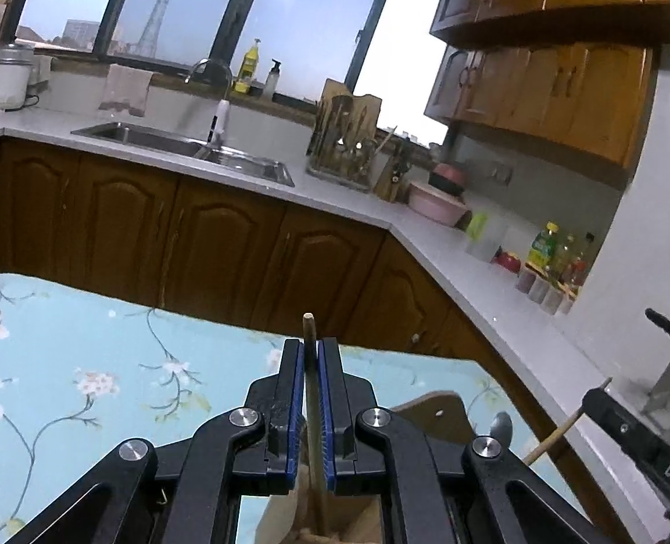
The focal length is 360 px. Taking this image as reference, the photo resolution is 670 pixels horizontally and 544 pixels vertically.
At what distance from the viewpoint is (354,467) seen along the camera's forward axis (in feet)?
0.214

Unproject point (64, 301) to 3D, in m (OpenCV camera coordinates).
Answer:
(-0.338, 0.041, 0.359)

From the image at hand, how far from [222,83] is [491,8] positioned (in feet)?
3.888

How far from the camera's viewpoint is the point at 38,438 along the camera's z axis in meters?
0.204

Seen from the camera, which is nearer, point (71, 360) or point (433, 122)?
point (71, 360)

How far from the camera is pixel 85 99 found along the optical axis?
120.6 cm

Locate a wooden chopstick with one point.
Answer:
(314, 434)

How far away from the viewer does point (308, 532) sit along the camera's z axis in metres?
0.149

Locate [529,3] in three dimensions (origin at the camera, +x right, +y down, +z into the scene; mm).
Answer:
(686, -888, 820)

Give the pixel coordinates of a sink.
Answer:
[185,147]

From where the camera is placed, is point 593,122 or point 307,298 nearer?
point 593,122

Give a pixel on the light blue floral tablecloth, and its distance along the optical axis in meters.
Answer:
(33, 399), 0.232 meters

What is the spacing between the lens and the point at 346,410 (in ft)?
0.267

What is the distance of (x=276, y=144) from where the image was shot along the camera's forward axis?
151.7 centimetres

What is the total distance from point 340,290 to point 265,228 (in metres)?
0.361

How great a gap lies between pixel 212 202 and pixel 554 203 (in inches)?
48.02

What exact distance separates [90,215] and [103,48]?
101.9cm

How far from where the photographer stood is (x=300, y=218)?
3.742 feet

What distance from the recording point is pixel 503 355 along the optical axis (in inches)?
24.67

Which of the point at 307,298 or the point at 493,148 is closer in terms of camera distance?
the point at 307,298
